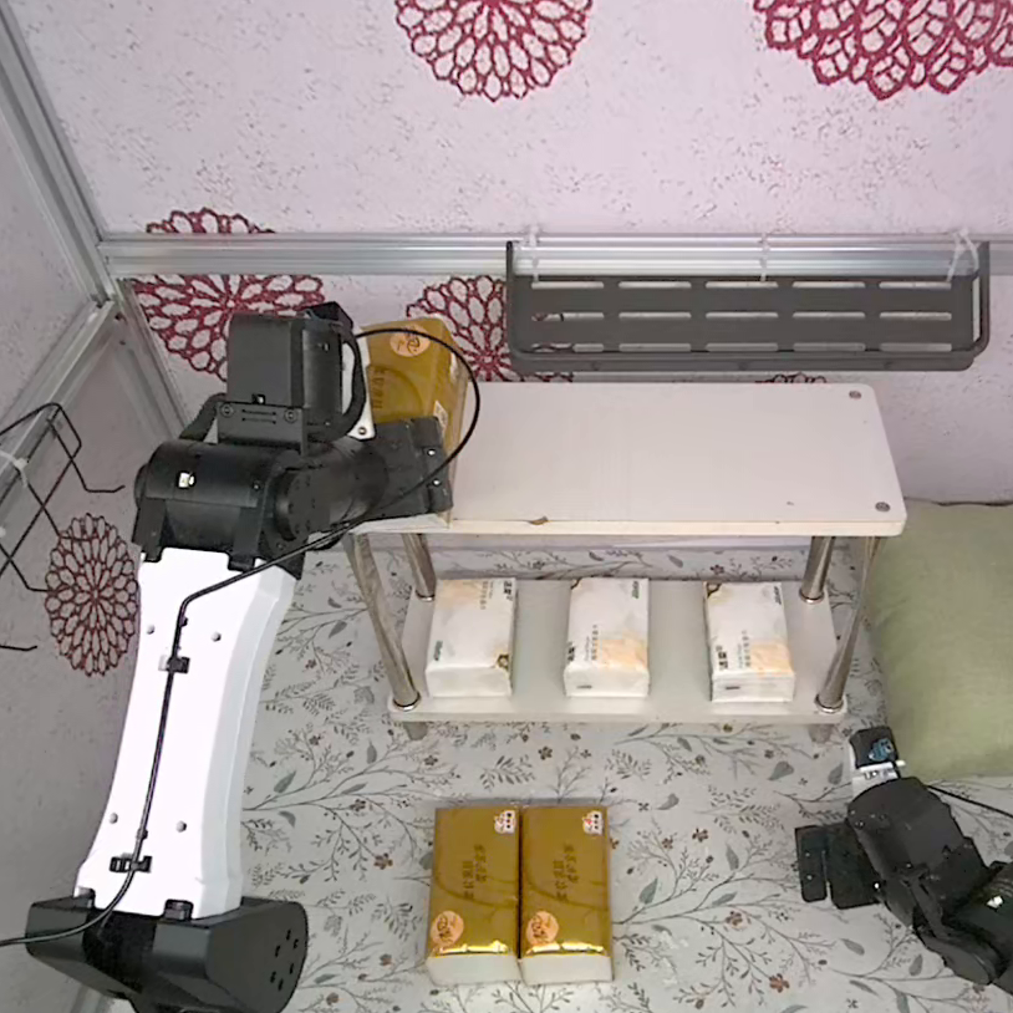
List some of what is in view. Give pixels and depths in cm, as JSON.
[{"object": "green cushion", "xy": [1009, 640], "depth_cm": 98.4}]
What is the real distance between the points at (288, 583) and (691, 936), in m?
0.58
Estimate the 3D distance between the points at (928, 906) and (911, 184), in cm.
70.1
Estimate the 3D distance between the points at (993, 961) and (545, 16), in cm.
83.7
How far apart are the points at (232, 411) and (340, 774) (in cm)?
58.6
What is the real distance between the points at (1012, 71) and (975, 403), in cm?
37.2
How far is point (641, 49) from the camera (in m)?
0.82
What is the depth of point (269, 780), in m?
1.02
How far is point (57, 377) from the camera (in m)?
0.88
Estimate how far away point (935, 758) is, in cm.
93.9
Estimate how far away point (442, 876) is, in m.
0.88
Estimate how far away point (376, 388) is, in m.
0.71
